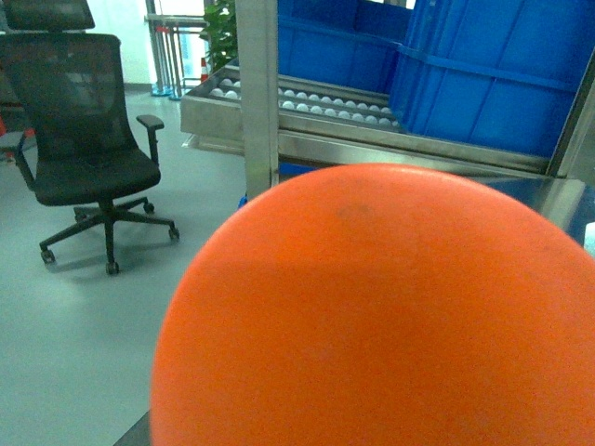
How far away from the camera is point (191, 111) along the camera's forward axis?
72.7cm

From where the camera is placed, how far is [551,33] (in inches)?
27.64

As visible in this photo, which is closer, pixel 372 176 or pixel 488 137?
pixel 372 176

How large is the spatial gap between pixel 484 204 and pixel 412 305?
1.17 inches

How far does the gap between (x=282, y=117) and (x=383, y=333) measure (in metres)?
0.737

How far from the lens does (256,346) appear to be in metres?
0.061

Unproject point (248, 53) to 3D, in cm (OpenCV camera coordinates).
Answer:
(-9.3, -29.8, 62.6)

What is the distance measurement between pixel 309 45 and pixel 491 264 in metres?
1.214

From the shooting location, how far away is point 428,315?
6.1 centimetres

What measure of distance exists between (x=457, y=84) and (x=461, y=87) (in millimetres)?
12

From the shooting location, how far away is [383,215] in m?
0.073

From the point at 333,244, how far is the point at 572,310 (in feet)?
0.138

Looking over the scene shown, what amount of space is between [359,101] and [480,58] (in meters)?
0.455

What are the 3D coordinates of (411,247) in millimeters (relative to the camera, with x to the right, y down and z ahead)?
(19, 3, 68)

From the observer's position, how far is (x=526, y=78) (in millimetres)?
734

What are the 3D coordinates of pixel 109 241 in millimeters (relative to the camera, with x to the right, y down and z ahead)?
(-933, 51, 1789)

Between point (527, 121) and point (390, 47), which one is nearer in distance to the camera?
point (527, 121)

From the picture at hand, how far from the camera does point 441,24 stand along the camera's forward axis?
0.716 metres

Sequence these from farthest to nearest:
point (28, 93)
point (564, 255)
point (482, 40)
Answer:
point (28, 93)
point (482, 40)
point (564, 255)

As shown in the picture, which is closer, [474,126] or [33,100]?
[474,126]

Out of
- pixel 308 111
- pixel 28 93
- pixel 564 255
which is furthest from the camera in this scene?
pixel 28 93

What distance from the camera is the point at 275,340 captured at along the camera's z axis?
0.061 m

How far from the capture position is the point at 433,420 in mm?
55
